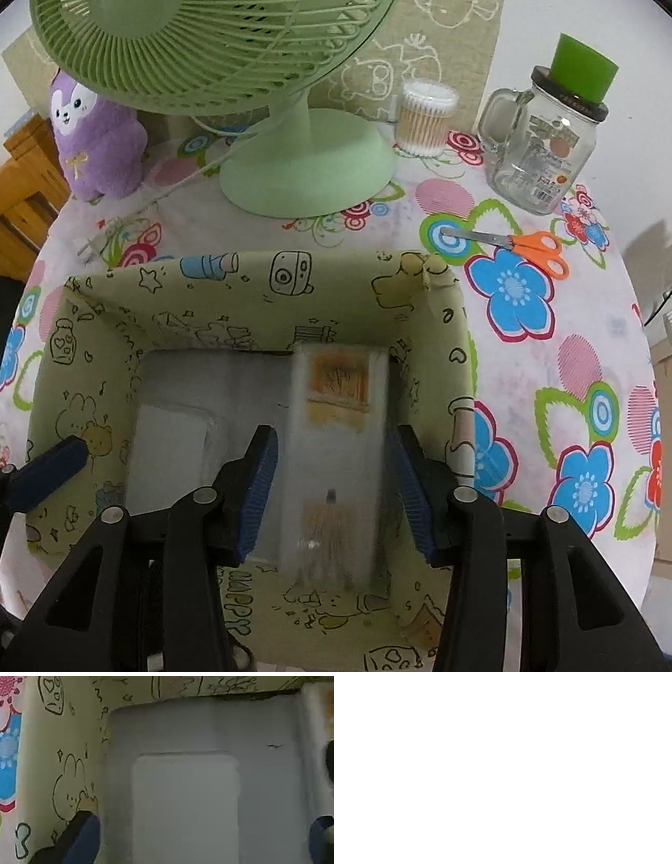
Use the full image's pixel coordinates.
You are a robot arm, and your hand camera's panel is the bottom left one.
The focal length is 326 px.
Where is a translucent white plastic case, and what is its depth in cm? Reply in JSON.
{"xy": [185, 832], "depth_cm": 14.8}
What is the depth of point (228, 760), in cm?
16.0
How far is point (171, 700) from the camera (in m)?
0.203
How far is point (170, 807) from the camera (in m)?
0.153
